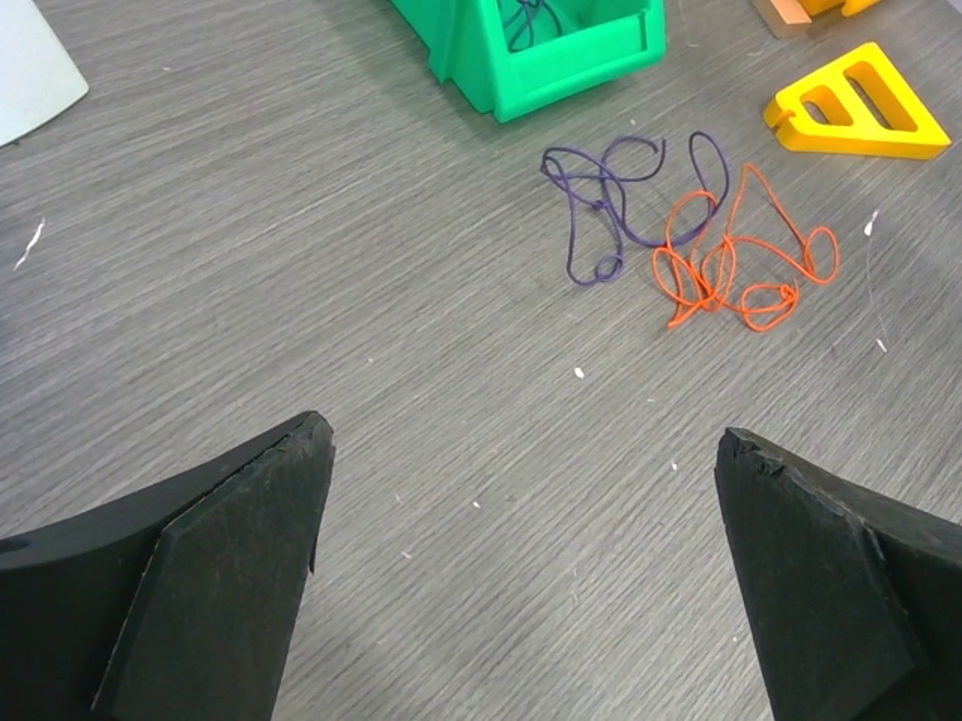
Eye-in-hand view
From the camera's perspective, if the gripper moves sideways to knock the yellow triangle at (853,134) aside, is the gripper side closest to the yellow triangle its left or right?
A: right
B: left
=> A: right
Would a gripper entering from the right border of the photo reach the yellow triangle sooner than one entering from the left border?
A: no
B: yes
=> B: yes
